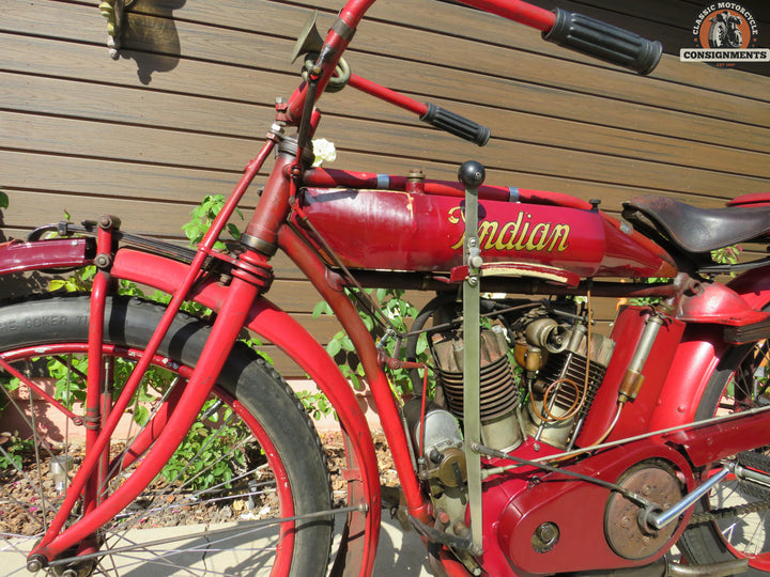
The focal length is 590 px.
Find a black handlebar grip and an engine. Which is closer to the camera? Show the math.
Black handlebar grip: at (604, 42), depth ≈ 69.3 cm
Engine: at (512, 389), depth ≈ 89.7 cm
Depths: 69.3 < 89.7
Answer: black handlebar grip
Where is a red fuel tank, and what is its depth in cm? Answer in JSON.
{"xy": [499, 233], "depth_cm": 82.6}
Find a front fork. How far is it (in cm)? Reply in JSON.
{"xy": [187, 405], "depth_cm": 74.8}
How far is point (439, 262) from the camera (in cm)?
81.7
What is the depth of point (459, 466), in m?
0.84
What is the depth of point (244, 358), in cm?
79.0
